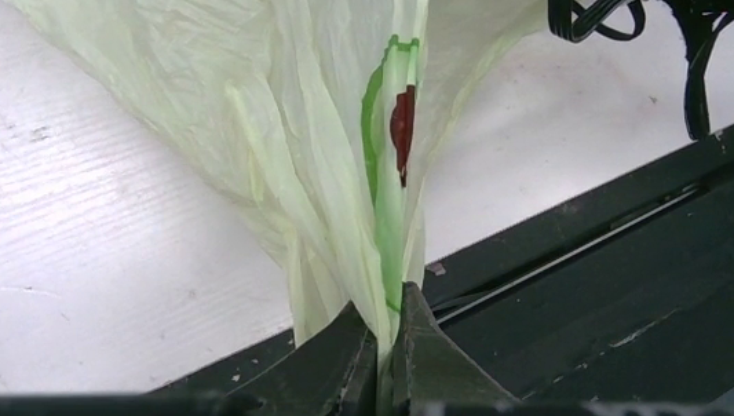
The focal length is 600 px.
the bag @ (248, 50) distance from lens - 12 in
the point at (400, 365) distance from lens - 4 in
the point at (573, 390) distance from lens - 14 in
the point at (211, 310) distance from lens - 12 in
